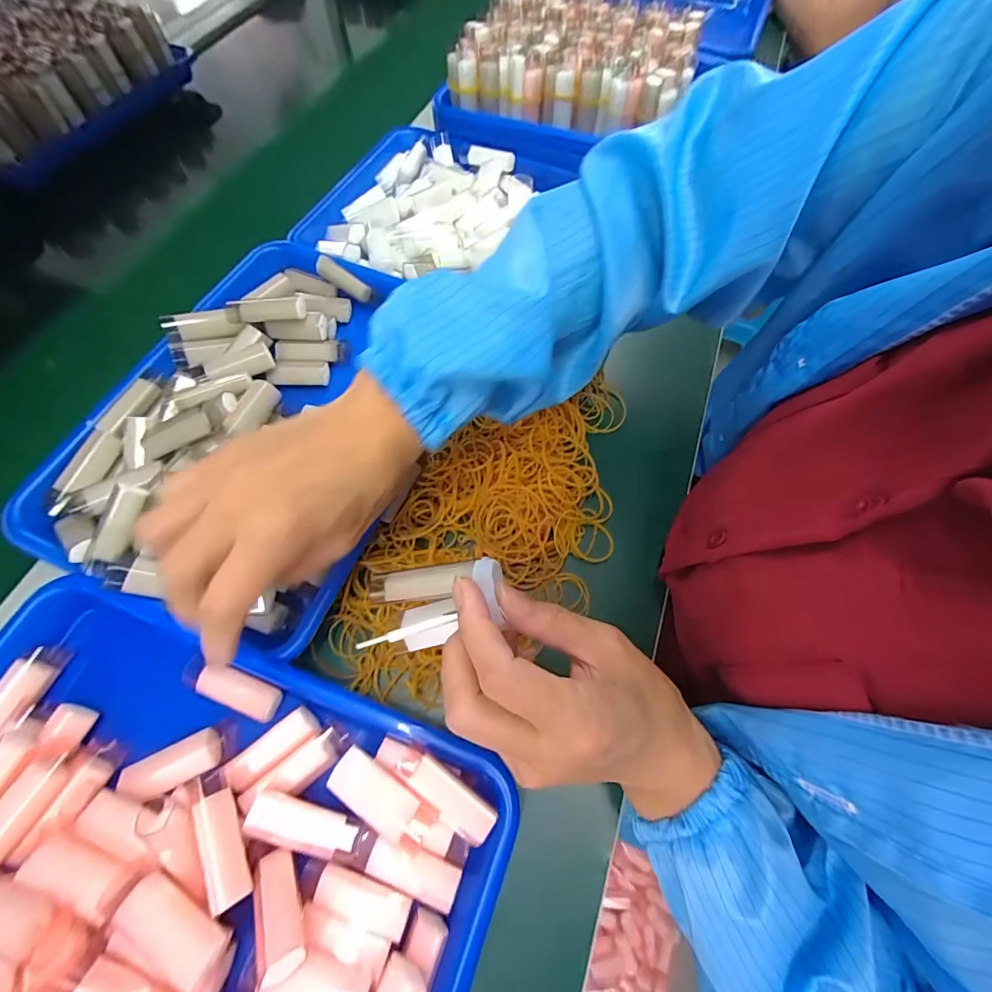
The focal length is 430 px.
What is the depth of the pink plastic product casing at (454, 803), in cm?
23.1
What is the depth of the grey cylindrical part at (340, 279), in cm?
40.0
